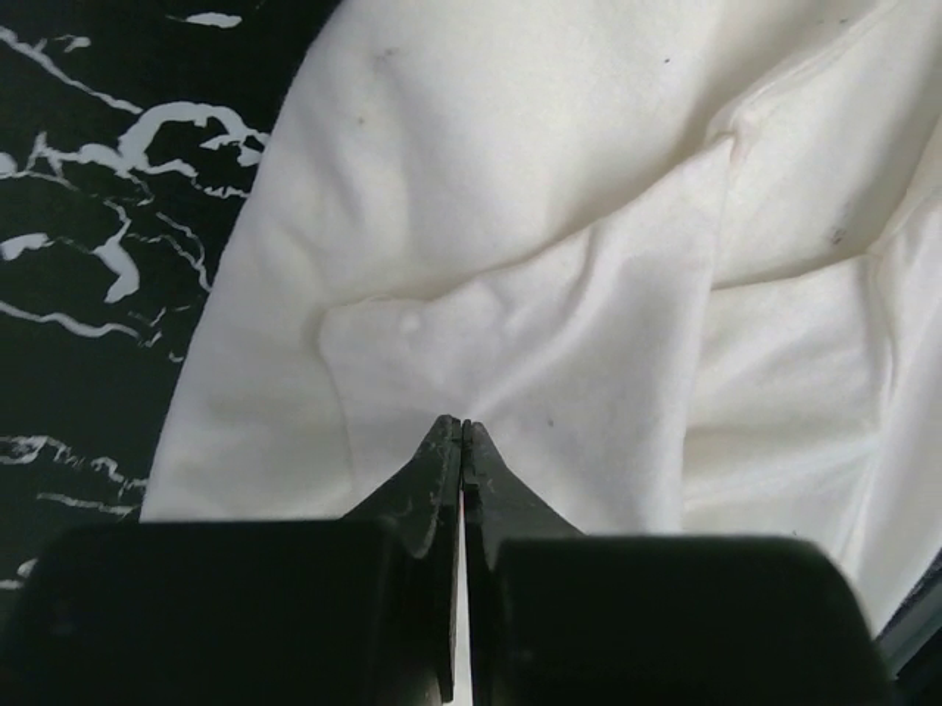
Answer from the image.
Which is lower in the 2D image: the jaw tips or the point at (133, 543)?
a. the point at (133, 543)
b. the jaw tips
a. the point at (133, 543)
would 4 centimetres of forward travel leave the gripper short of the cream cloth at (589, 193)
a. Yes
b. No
b. No
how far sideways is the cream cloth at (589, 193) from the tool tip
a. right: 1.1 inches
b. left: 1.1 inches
a. right: 1.1 inches
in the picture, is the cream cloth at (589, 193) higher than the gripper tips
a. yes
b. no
a. yes
